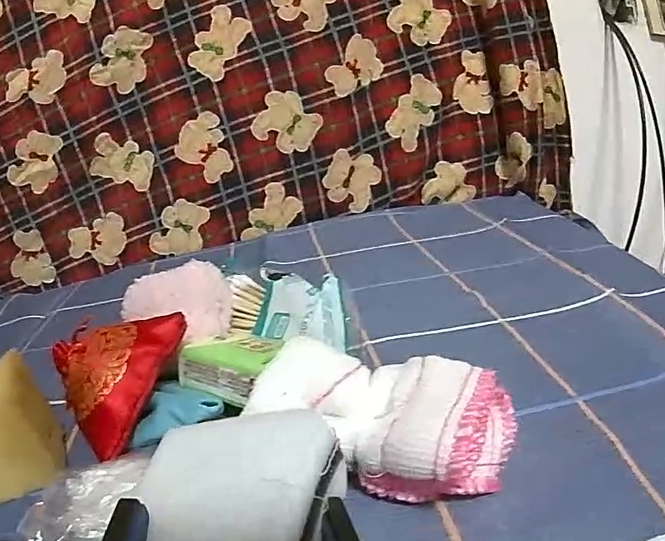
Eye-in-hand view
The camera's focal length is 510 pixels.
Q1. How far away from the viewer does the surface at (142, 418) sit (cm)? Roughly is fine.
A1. 23 centimetres

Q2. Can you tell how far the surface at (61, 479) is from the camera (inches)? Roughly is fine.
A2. 8 inches

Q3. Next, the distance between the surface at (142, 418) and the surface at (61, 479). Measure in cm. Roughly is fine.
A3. 5 centimetres

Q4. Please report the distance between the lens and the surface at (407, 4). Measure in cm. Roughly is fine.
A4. 52 centimetres

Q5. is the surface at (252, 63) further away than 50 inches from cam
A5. no

